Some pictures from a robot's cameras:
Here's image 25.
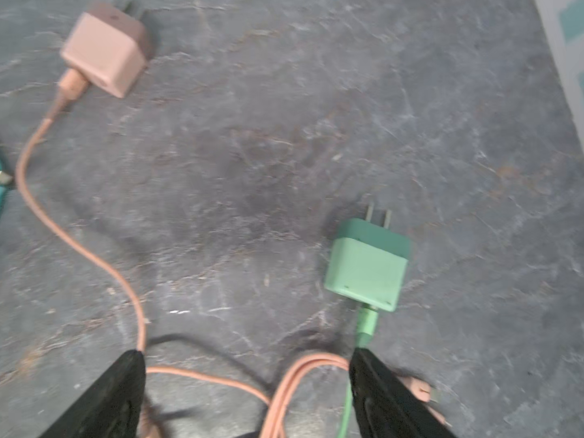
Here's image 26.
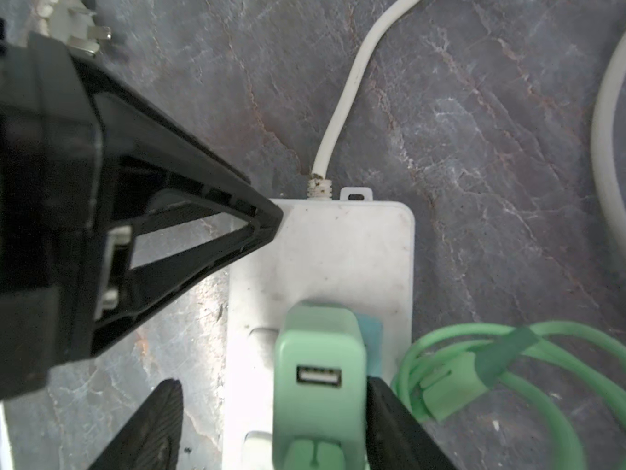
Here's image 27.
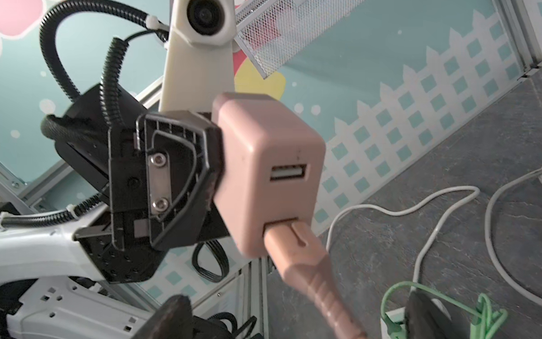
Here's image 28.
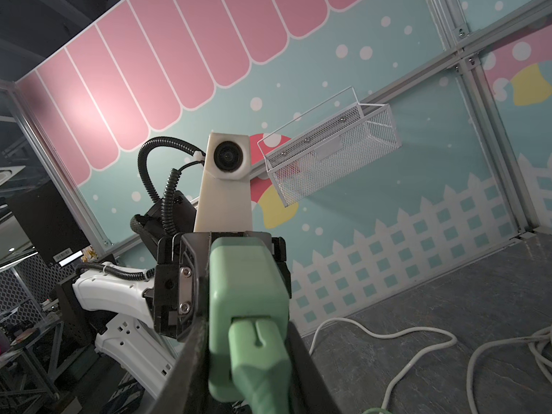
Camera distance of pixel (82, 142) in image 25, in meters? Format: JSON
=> {"value_m": 0.174}
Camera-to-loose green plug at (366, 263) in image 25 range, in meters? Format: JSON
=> {"value_m": 0.179}
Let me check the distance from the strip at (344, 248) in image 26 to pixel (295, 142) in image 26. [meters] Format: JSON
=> {"value_m": 0.065}
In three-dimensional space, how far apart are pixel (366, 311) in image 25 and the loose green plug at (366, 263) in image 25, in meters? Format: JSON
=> {"value_m": 0.028}
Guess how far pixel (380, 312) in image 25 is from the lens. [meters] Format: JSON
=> {"value_m": 0.205}
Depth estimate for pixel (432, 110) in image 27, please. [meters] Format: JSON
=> {"value_m": 0.651}
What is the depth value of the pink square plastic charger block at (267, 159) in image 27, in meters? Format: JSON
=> {"value_m": 0.087}
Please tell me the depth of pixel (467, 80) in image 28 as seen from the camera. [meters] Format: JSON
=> {"value_m": 0.596}
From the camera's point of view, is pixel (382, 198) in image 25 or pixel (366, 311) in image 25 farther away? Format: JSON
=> {"value": "pixel (382, 198) in image 25"}
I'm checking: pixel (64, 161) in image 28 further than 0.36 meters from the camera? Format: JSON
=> {"value": true}
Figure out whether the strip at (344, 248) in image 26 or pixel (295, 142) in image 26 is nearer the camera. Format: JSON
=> {"value": "strip at (344, 248) in image 26"}
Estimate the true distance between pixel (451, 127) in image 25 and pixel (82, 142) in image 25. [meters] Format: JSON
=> {"value_m": 0.280}
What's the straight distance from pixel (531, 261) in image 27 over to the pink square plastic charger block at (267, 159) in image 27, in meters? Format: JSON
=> {"value_m": 0.412}
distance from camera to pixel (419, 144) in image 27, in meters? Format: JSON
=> {"value_m": 0.677}
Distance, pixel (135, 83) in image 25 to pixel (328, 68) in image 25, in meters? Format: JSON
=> {"value_m": 0.149}
